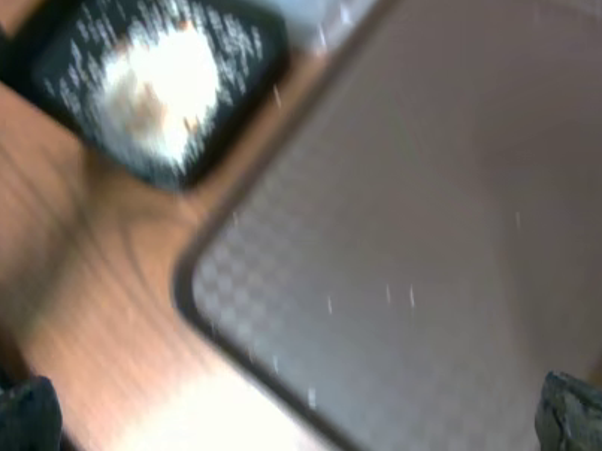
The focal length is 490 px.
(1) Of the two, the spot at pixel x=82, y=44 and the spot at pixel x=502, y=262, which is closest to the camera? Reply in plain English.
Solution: Comparing the spot at pixel x=82, y=44 with the spot at pixel x=502, y=262, the nearer to the camera is the spot at pixel x=502, y=262.
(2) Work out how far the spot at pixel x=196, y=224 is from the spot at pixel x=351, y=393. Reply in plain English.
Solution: Going straight from the spot at pixel x=196, y=224 to the spot at pixel x=351, y=393 covers 7.3 inches.
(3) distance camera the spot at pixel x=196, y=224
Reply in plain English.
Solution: From the lens, the spot at pixel x=196, y=224 is about 16.1 inches away.
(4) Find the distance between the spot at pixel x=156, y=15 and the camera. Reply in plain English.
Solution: The photo places the spot at pixel x=156, y=15 at a depth of 19.1 inches.
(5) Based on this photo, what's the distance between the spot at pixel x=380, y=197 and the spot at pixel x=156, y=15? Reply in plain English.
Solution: Measured point to point, the spot at pixel x=380, y=197 and the spot at pixel x=156, y=15 are 11.8 inches apart.
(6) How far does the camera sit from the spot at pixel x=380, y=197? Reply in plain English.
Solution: The spot at pixel x=380, y=197 is at a depth of 14.9 inches.
